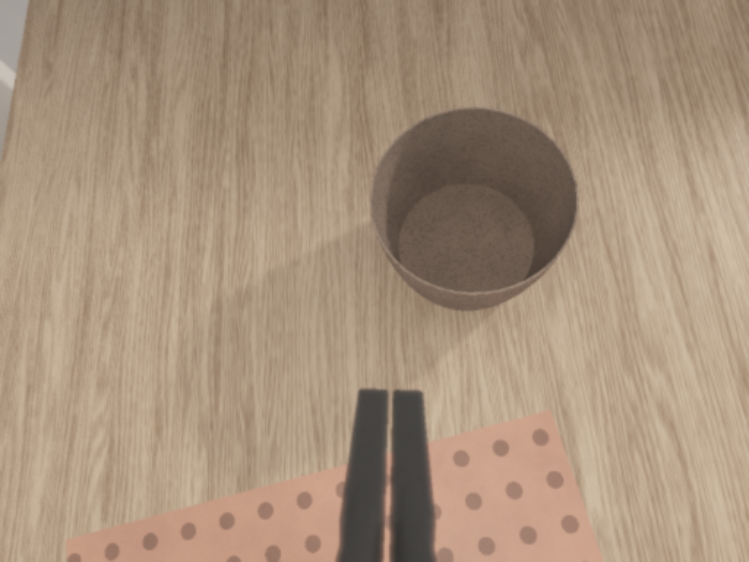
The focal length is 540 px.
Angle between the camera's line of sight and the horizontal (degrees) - 71°
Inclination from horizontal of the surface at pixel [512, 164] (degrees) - 81°
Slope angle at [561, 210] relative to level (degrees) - 84°
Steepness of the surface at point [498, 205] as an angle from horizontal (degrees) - 0°
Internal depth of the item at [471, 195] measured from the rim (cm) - 8.0 cm
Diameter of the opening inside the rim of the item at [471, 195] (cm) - 12.1 cm
